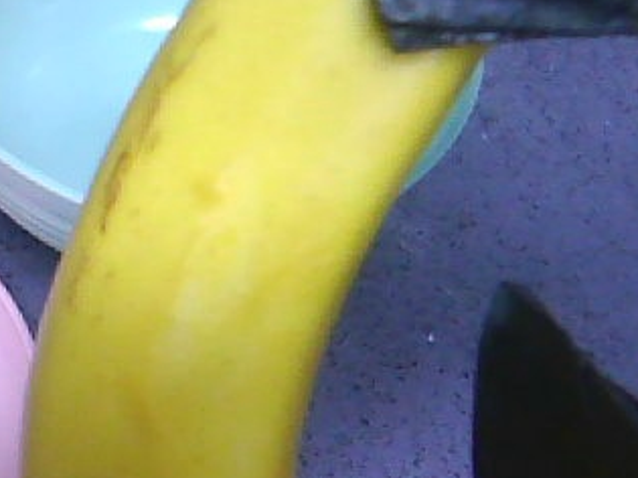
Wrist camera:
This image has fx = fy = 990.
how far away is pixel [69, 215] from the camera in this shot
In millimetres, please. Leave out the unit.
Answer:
277
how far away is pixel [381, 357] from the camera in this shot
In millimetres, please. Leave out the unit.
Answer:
381
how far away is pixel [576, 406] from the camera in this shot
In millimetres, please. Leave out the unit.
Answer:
97
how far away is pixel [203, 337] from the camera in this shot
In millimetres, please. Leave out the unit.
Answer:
122
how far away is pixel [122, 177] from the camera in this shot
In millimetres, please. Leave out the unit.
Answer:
110
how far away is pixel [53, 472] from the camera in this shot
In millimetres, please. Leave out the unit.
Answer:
127
